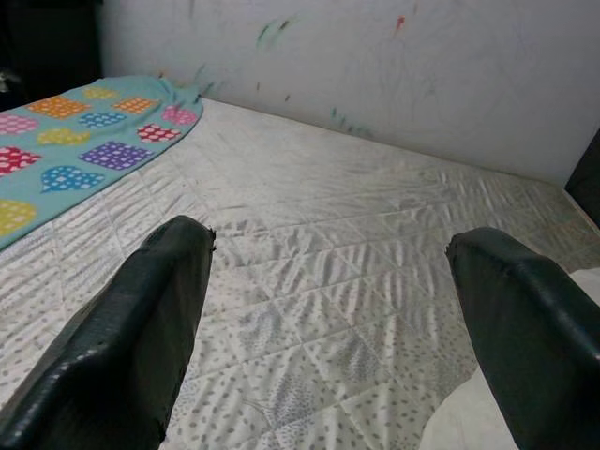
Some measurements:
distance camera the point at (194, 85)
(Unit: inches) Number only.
58.8
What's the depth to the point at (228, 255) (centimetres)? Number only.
71.1
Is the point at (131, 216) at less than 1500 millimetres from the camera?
Yes
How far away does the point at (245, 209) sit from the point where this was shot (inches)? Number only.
33.7
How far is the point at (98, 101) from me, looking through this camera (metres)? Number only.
1.216
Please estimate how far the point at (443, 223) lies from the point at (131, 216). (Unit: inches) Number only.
28.7
